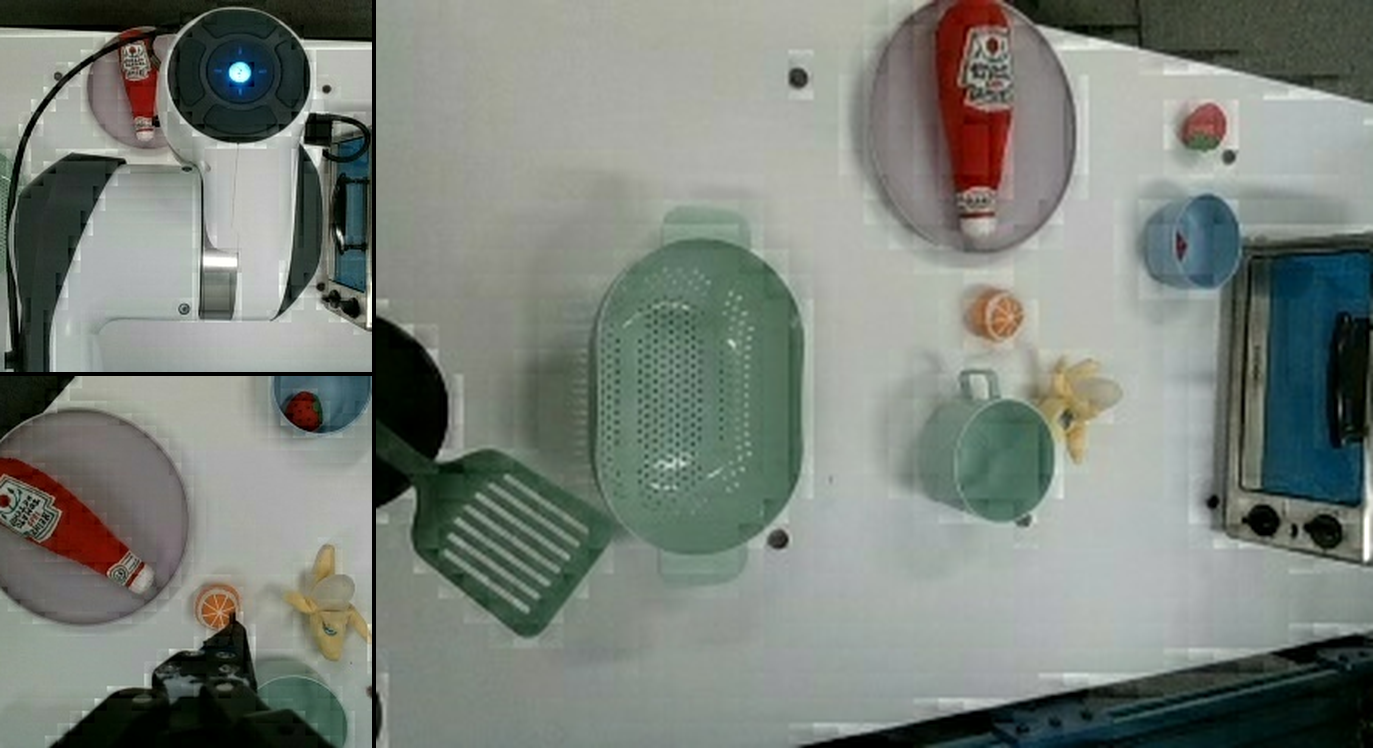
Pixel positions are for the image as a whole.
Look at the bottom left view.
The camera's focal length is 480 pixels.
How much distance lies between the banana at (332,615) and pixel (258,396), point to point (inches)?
11.2 inches
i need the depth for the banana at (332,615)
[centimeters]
55.9 centimeters
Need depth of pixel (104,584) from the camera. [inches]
23.1 inches
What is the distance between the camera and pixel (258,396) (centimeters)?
59.0 centimeters
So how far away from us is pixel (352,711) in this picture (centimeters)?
57.1 centimeters
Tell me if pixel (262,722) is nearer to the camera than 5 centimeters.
No
